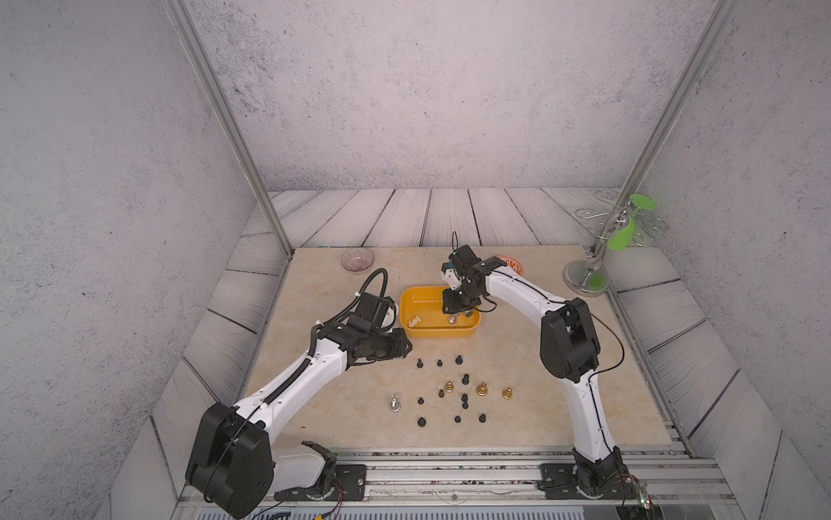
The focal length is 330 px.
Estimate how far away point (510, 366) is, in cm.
93.7
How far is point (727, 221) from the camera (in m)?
0.734
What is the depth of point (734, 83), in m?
0.712
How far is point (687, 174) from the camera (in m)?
0.845
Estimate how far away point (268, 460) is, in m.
0.429
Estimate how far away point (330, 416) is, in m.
0.852
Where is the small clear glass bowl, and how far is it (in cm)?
(357, 260), 118.3 cm
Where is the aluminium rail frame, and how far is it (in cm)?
(662, 483), 75.8 cm
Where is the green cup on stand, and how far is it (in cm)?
(620, 240), 101.8 cm
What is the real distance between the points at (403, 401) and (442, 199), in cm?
64.9
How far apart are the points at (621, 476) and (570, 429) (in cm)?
13.3
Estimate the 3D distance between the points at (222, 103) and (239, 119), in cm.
5.7
